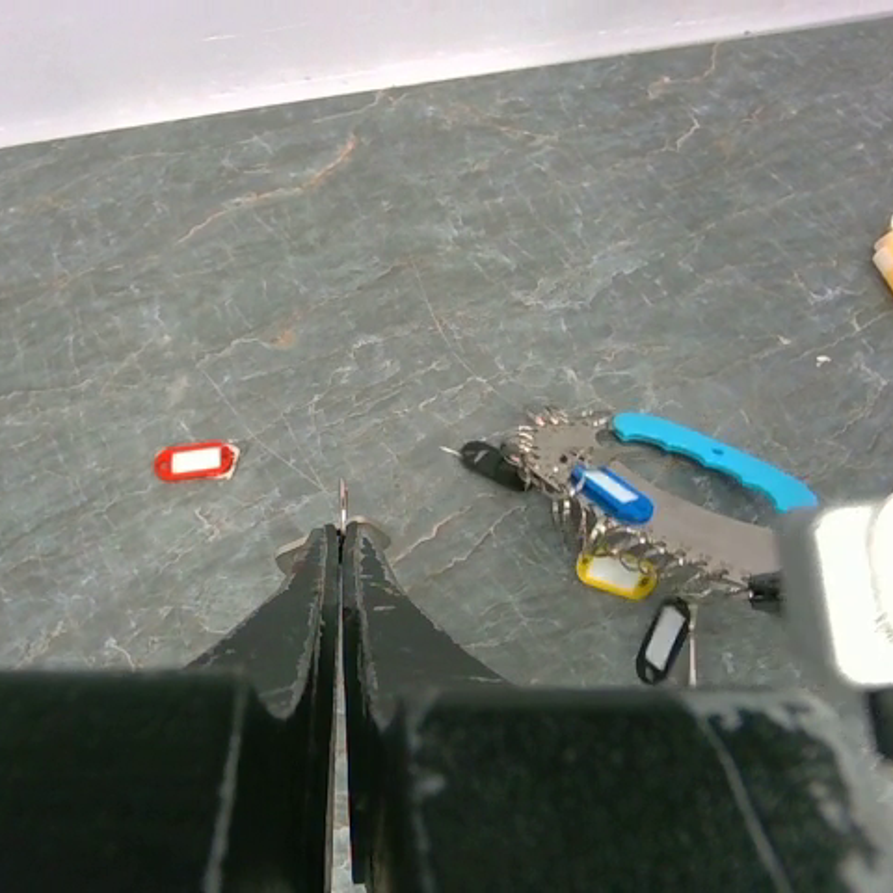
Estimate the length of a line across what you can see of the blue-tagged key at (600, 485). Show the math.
Physical size ≈ 4.8 cm
Endpoints: (575, 467), (647, 520)
Apparent size = √((647 - 575)² + (520 - 467)²) = 89 px
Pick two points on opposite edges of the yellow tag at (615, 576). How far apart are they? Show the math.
Physical size ≈ 4.1 cm
Endpoints: (577, 569), (654, 584)
Apparent size = √((654 - 577)² + (584 - 569)²) = 78 px
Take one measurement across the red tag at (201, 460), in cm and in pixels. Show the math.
Physical size ≈ 5.0 cm
Endpoints: (154, 464), (234, 458)
Apparent size = √((234 - 154)² + (464 - 458)²) = 80 px
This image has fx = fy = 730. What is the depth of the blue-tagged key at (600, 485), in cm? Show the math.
Depth = focal length × physical size / apparent size = 730 × 4.8 / 89 = 39.4 cm
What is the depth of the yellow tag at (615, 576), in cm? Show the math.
Depth = focal length × physical size / apparent size = 730 × 4.1 / 78 = 38.4 cm
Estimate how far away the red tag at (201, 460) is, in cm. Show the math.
Depth = focal length × physical size / apparent size = 730 × 5.0 / 80 = 45.6 cm
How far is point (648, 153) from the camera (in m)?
0.57
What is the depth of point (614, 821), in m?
0.03
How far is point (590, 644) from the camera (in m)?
0.38
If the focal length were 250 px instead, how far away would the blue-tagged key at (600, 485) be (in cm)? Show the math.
Depth = focal length × physical size / apparent size = 250 × 4.8 / 89 = 13.5 cm
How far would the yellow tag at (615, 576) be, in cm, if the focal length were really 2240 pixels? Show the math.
Depth = focal length × physical size / apparent size = 2240 × 4.1 / 78 = 117.7 cm
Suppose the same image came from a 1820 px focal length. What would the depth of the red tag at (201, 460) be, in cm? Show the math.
Depth = focal length × physical size / apparent size = 1820 × 5.0 / 80 = 113.8 cm
